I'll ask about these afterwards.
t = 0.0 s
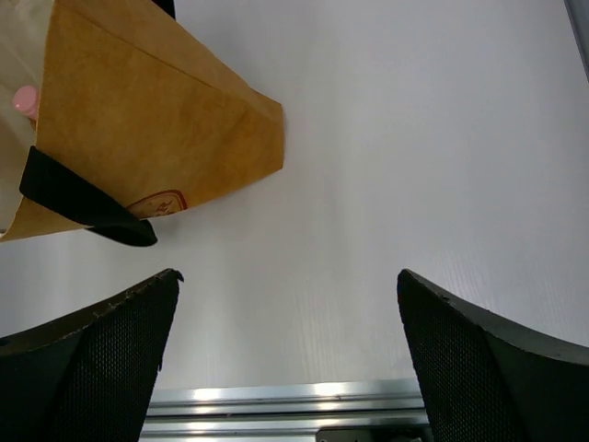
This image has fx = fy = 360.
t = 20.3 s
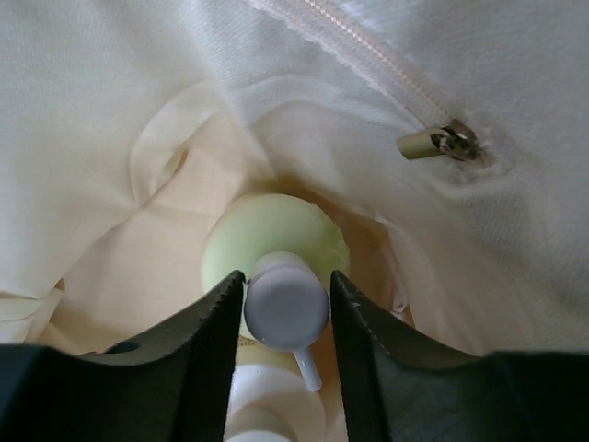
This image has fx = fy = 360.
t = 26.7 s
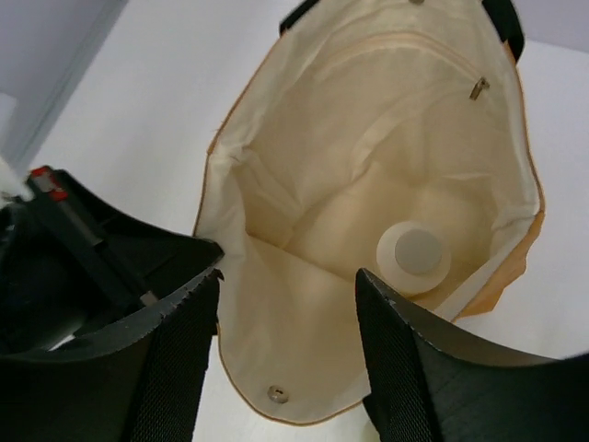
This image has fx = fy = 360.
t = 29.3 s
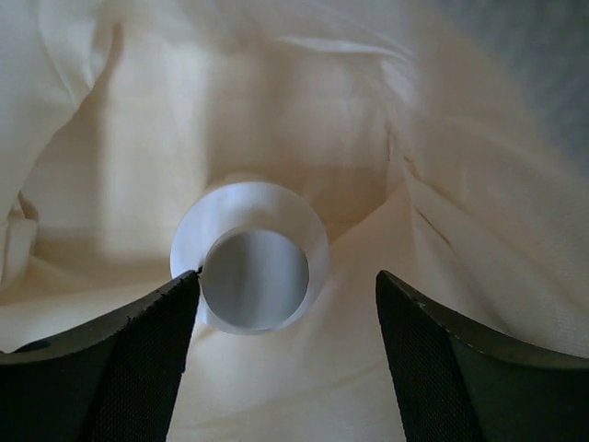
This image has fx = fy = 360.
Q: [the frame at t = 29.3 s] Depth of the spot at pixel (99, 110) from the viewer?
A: 23.6cm from the camera.
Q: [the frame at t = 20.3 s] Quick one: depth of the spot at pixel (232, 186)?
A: Approximately 25.4cm.
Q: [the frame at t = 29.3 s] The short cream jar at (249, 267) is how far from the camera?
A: It's roughly 13.6cm from the lens.
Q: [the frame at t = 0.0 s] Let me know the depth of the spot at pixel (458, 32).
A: The depth is 47.2cm.
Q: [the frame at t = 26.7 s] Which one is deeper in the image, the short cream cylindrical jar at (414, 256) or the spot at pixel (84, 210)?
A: The short cream cylindrical jar at (414, 256), it's more distant.
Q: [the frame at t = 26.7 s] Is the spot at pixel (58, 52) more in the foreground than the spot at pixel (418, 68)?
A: no
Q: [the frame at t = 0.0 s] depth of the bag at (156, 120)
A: It's 34.1cm away.
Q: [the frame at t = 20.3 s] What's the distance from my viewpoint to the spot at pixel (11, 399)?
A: 3.1cm, roughly.
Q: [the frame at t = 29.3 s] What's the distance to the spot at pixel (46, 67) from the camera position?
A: Looks like 18.4cm.
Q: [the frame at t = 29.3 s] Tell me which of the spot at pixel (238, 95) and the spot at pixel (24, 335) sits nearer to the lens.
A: It's the spot at pixel (24, 335).
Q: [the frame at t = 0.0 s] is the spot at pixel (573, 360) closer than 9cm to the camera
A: yes
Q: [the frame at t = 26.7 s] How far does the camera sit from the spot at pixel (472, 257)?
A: The camera is 43.3cm from the spot at pixel (472, 257).
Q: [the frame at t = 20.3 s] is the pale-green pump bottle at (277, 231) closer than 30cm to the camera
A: yes
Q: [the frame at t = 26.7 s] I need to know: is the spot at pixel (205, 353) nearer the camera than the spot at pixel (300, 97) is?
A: yes
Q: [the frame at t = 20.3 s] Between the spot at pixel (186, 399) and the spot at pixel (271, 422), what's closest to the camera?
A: The spot at pixel (186, 399) is in front.
